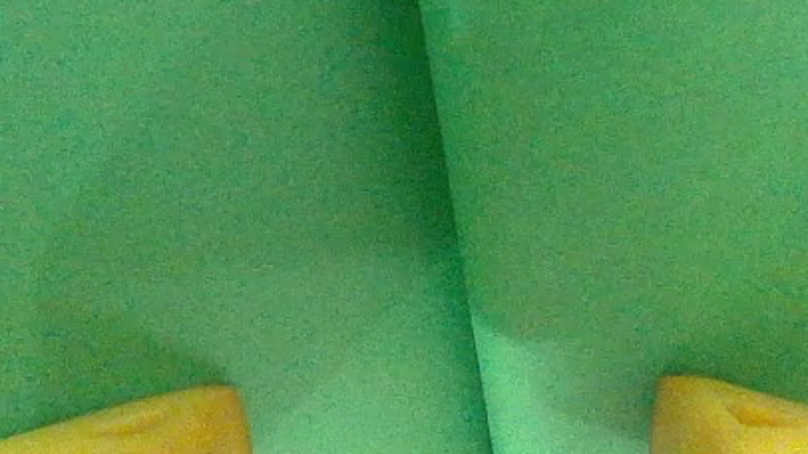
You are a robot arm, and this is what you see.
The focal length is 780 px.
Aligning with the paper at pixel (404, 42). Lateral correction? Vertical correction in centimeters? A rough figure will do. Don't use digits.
left by zero centimetres, up by four centimetres
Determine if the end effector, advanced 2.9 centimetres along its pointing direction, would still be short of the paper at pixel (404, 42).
no
